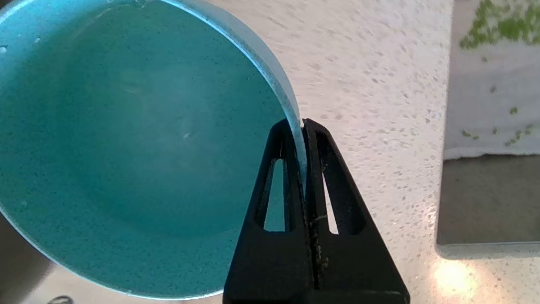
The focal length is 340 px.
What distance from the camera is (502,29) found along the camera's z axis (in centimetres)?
42.6

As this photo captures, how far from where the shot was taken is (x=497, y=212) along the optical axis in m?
0.374

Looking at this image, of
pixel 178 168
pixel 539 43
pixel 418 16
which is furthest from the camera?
pixel 539 43

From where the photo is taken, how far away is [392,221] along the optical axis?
0.970 ft

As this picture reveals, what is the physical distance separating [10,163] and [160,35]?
0.079m

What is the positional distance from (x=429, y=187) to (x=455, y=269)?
0.101 metres

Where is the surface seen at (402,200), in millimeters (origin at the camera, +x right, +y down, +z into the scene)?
(113, 41, 289)

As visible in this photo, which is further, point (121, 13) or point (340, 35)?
point (340, 35)

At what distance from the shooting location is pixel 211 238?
159mm

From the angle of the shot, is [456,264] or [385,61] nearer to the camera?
[385,61]

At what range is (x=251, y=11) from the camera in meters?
0.252

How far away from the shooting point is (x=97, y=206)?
157 mm

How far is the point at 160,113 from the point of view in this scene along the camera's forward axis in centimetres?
15.9

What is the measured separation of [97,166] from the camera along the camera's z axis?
0.160 meters

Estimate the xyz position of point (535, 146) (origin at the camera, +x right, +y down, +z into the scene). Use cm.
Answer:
(37.4, -0.8, 47.4)

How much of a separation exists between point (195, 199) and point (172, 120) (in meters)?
0.040

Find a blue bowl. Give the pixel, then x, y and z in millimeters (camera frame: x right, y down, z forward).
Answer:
[114,139], at (-75, -6, 161)

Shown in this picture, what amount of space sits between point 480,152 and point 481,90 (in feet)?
0.288
